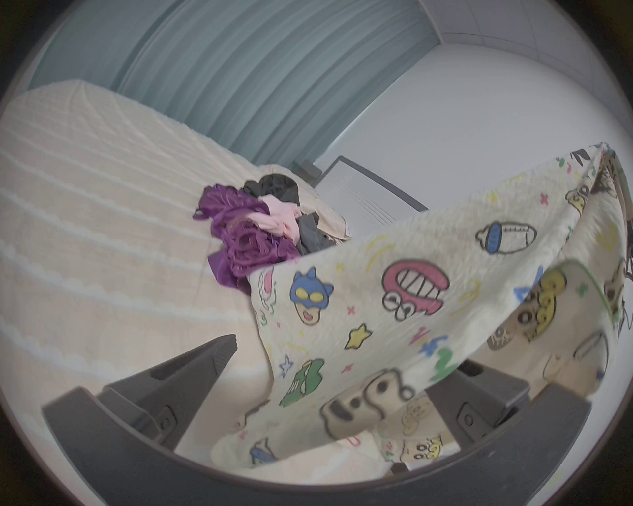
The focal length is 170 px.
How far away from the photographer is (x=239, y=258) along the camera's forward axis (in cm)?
25.3

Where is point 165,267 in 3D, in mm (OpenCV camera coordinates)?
(-202, 19, 185)

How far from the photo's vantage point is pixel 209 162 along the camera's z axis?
1.780 ft

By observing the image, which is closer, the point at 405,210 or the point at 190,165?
the point at 190,165

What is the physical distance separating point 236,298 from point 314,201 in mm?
659

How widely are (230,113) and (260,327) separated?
1443 millimetres

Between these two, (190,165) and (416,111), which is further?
(416,111)

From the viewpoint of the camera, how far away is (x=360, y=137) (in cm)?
122.0

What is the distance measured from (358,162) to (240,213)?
1.117m

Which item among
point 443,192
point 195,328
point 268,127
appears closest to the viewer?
point 195,328

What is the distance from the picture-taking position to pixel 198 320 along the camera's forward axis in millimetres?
174

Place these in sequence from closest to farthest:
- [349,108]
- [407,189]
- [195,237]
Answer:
[195,237], [407,189], [349,108]

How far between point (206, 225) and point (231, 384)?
28.4cm

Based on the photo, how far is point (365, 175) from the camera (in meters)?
1.043

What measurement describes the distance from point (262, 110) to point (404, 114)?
42.13 inches

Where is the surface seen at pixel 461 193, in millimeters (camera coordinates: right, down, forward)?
(692, -281, 634)

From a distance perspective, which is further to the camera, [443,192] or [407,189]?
[407,189]

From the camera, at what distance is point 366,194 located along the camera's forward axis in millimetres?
999

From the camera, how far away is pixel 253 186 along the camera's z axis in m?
0.525

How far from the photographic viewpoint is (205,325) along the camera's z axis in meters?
0.176

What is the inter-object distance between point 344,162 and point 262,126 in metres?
0.707

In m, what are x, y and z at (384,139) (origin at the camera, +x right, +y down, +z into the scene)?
(0.497, -0.813, 1.038)

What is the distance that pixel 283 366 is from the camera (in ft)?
0.587
